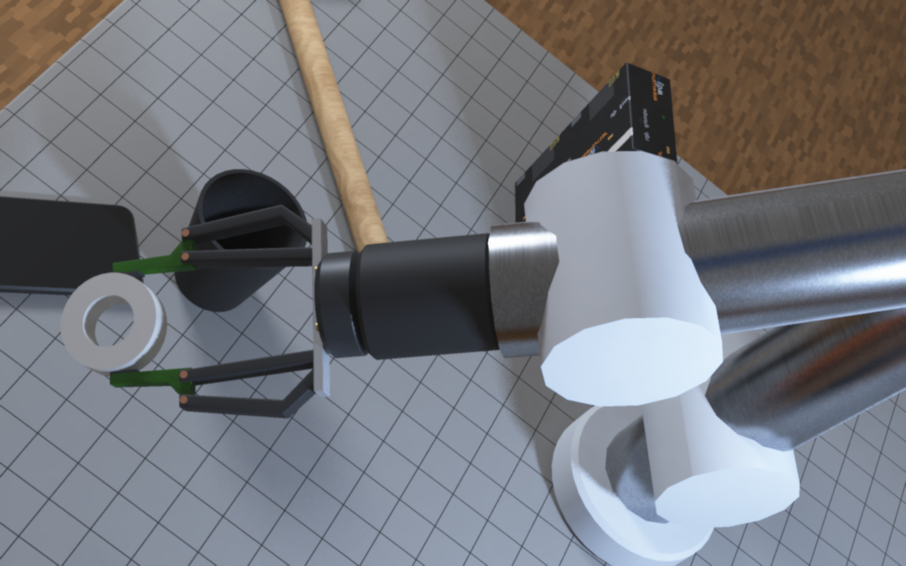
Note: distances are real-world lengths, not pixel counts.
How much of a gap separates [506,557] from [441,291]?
12.13 inches

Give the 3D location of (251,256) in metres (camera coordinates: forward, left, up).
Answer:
(0.892, 0.119, 0.016)

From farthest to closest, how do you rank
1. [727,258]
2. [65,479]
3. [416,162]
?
[416,162] → [65,479] → [727,258]

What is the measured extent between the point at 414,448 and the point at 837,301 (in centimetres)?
36.5

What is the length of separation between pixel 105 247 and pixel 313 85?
0.242 meters

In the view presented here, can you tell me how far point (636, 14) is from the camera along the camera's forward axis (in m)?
2.736

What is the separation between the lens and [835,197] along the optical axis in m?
0.833

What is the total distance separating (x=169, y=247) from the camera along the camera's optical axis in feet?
3.518

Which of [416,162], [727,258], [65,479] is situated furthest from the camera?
[416,162]

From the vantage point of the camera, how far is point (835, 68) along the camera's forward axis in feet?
9.704

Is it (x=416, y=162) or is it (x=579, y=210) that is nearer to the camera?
(x=579, y=210)

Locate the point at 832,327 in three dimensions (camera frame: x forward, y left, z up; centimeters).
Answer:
(95.1, -23.9, -2.8)

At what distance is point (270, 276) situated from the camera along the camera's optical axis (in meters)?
1.020

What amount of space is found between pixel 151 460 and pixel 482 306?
0.277m

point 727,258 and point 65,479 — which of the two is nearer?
point 727,258

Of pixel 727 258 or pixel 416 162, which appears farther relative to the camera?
pixel 416 162

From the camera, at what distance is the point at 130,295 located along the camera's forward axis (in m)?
0.896

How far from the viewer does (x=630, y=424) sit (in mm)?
1123

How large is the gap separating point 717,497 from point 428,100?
1.422 feet

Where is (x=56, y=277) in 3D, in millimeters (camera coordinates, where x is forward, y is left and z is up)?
(1006, 265, 4)

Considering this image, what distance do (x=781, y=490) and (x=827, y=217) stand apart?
277mm

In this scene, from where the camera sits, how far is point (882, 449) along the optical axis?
52.26 inches

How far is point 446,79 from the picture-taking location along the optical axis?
1.298 metres
